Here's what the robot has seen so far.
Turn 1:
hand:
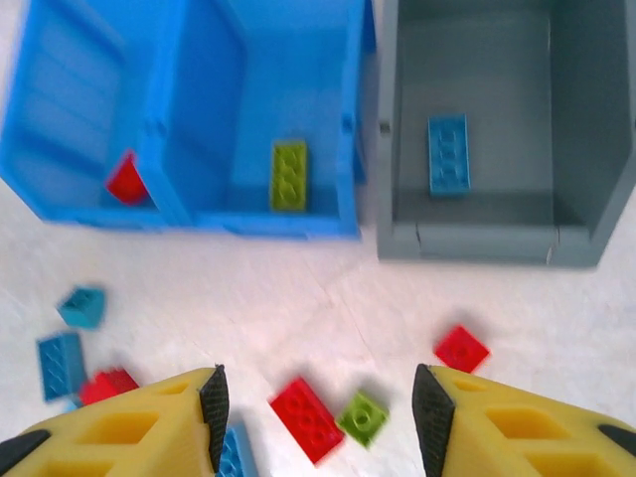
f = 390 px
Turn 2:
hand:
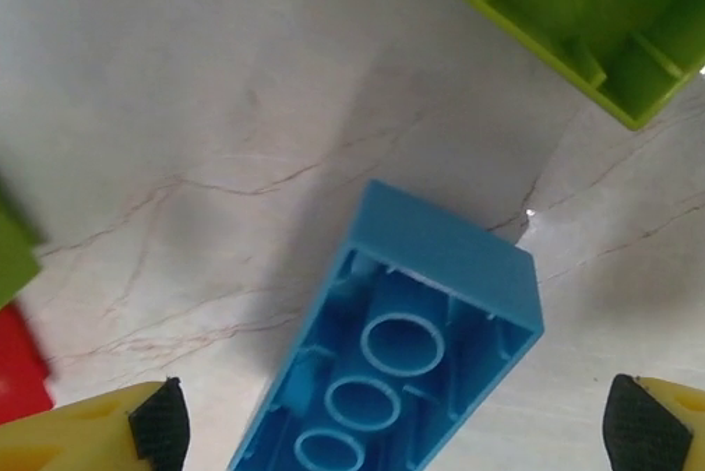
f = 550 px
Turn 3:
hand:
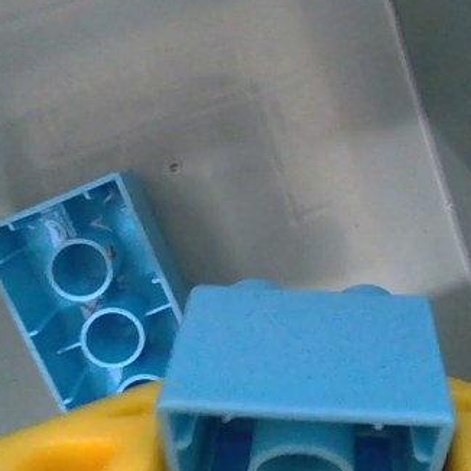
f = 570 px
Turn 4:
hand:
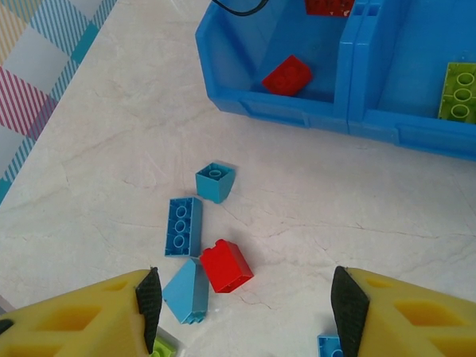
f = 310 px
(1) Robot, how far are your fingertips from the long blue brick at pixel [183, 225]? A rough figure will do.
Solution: Distance is 27 cm.
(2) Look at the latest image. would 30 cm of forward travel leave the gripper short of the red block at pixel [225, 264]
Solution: no
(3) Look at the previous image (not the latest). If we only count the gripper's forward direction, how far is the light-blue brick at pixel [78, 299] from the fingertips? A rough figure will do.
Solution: About 3 cm, forward only.
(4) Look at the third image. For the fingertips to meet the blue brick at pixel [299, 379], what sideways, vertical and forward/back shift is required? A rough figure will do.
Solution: Approximately 0 cm to the left, 2 cm up and 2 cm back.
